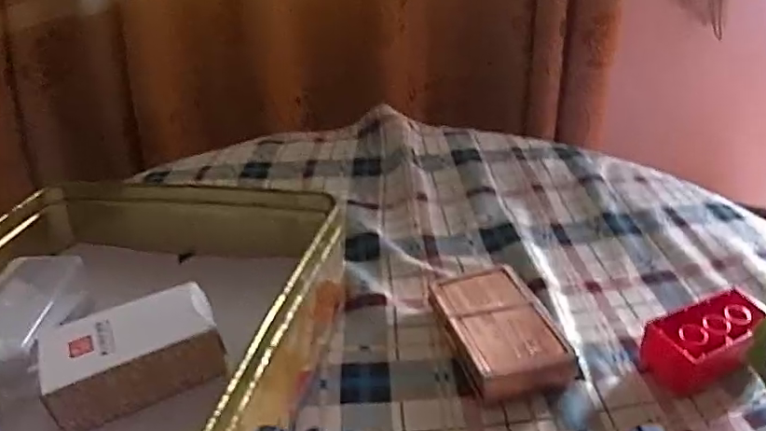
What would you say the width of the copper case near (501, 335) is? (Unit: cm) 4.5 cm
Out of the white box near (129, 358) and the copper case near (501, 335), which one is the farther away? the copper case
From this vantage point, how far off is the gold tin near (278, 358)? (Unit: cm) 18.8 cm
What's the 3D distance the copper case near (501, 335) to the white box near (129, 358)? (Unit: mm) 148 mm
